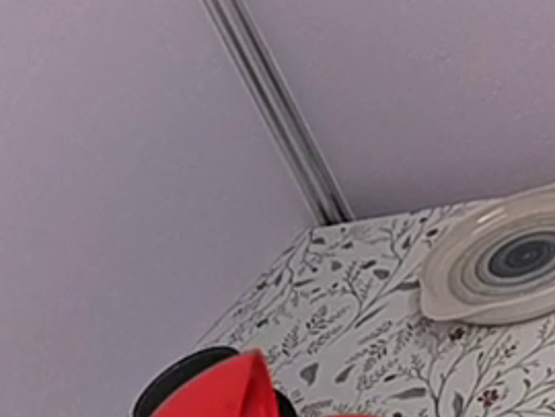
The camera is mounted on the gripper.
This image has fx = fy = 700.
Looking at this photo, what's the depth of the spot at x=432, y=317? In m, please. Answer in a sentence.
The spot at x=432, y=317 is at a depth of 0.529 m.
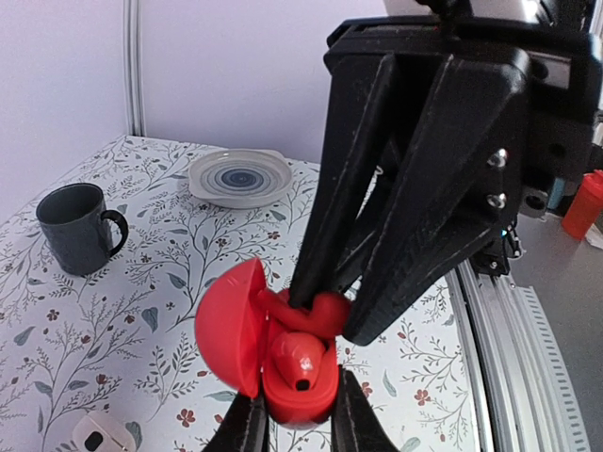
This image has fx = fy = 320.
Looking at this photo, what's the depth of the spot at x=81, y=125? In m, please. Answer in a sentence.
The spot at x=81, y=125 is at a depth of 0.537 m.
